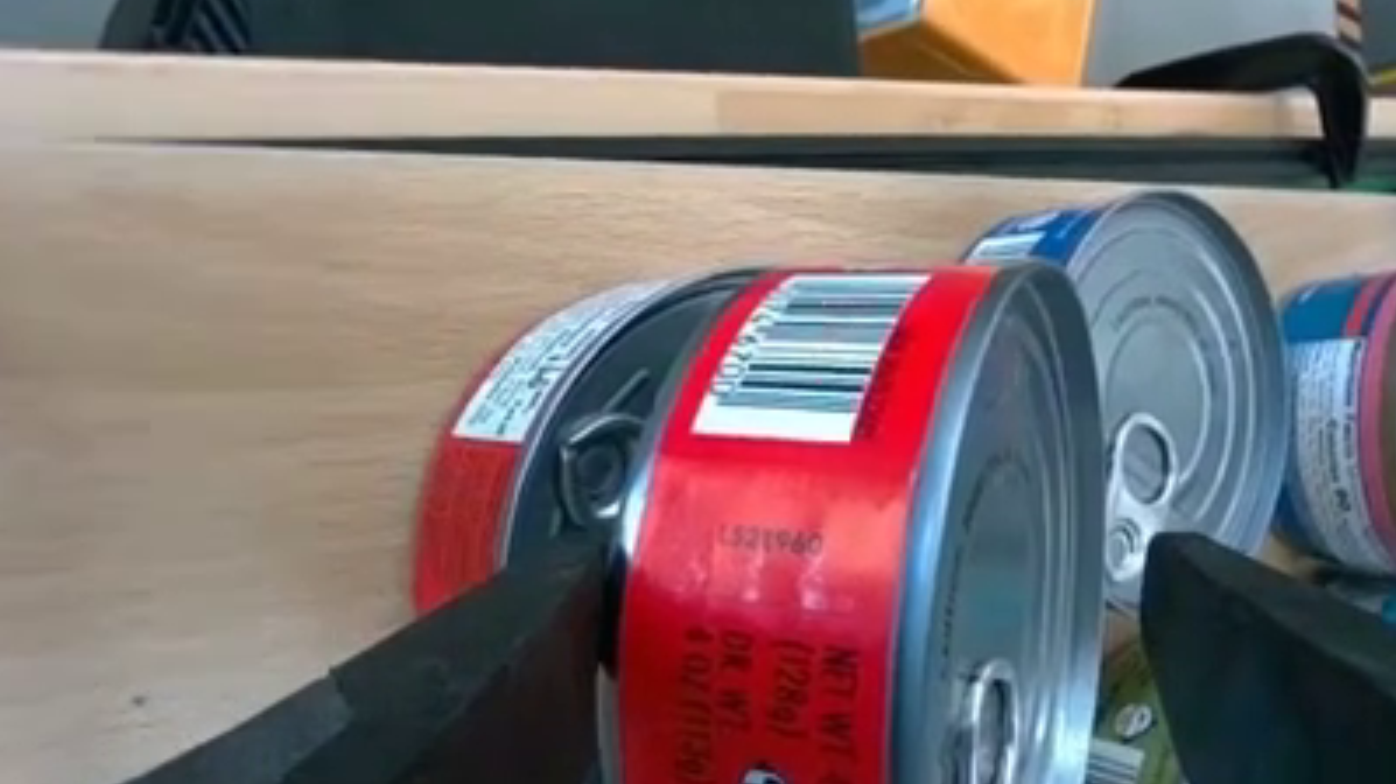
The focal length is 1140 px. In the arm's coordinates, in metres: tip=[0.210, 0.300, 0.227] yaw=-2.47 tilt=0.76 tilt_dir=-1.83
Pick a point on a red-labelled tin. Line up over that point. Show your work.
Red-labelled tin: at (851, 614)
Spot straight below the gripper: (880, 578)
Error right in the image ≈ -0.011 m
Error up in the image ≈ -0.001 m
Image right, in the arm's axes = (cos(yaw), sin(yaw)) = (cos(-2.47), sin(-2.47)) = (-0.783, -0.622)
Image up, in the arm's axes = (-sin(yaw), cos(yaw)) = (0.622, -0.783)
Move = error right × image right + error up × image up = -0.011 × (-0.783, -0.622) + (-0.001) × (0.622, -0.783) = (0.008, 0.008) m
New position = tip + move = (0.210, 0.300) + (0.008, 0.008) = (0.218, 0.308) m
Distance to move = √(0.008² + 0.008²) = 0.011 m
Lined up to begin with (within 0.02 m)? 0.011 < 0.02, so yes
